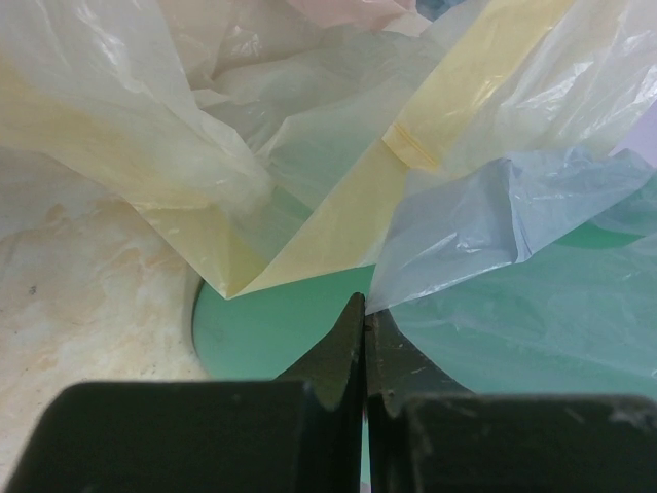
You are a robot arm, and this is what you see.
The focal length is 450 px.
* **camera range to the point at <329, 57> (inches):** 8.3
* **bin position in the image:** <262, 328>
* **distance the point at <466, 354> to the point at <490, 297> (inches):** 1.0
